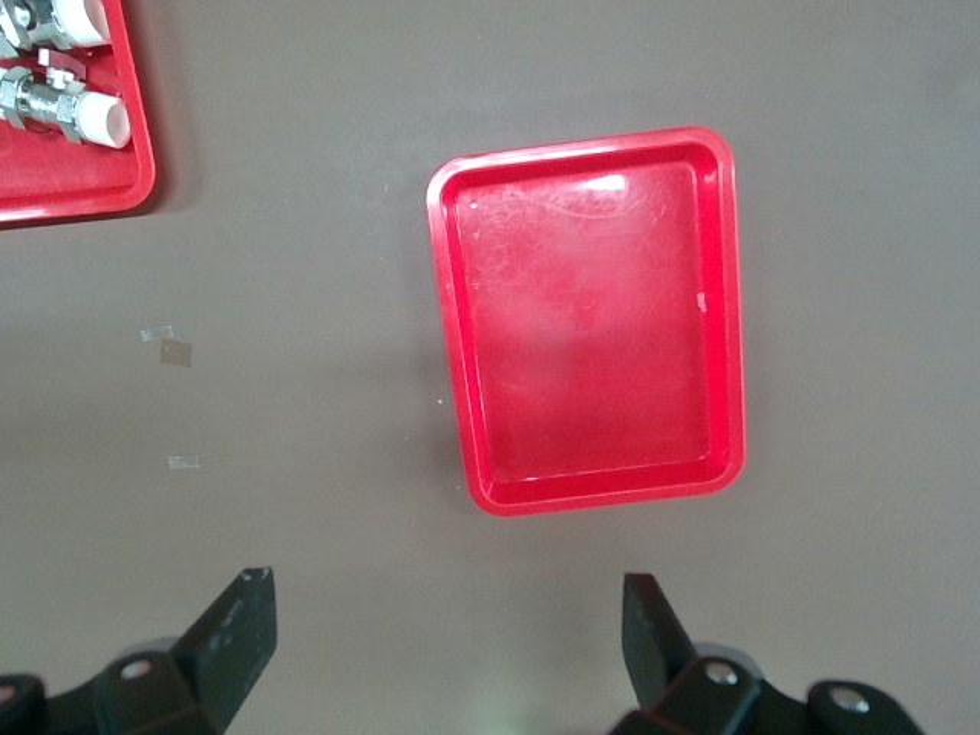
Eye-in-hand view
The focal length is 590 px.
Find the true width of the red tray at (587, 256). 260 millimeters.
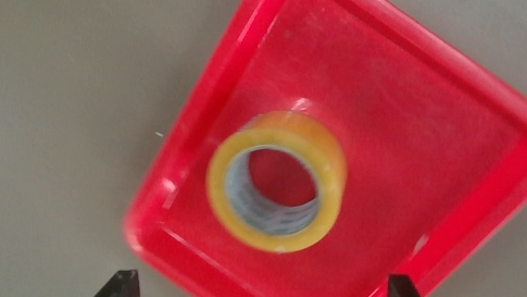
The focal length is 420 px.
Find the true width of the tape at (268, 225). 121 millimeters.
